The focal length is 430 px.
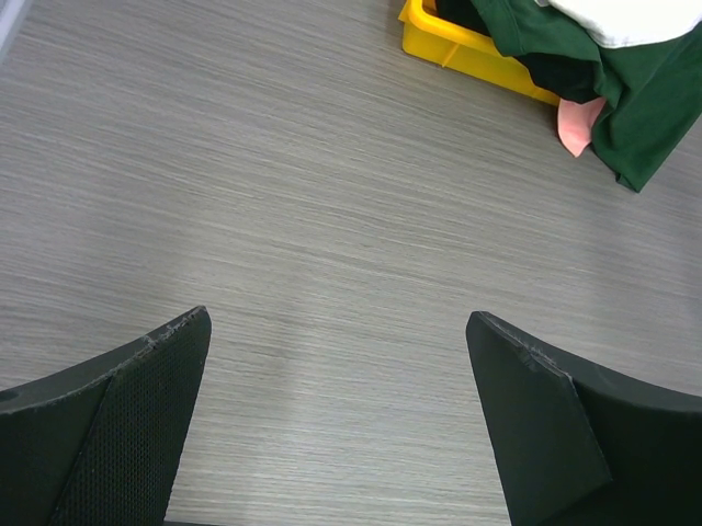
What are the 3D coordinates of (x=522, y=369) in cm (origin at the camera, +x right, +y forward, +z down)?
(4.2, 10.5, 2.6)

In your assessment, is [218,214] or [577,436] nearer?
[577,436]

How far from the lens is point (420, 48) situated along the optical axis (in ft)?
1.557

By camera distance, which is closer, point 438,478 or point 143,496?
point 143,496

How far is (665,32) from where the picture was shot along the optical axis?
0.395 m

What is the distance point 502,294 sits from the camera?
1.460 feet

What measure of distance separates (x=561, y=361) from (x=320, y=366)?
0.955 feet

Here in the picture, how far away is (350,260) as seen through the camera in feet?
1.328

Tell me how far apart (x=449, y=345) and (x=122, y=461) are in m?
0.353

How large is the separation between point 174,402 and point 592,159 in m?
0.576

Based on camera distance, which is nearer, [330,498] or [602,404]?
[602,404]

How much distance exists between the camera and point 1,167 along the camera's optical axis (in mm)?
338

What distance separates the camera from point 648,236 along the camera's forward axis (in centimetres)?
53.2

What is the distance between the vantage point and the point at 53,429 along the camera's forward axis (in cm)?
6.8

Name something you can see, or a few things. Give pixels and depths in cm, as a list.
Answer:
- table (275, 186): 40.2 cm

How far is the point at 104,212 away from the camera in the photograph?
1.154ft

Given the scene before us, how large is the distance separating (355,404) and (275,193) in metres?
0.204

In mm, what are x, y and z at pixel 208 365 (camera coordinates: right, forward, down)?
(-115, 344, 80)
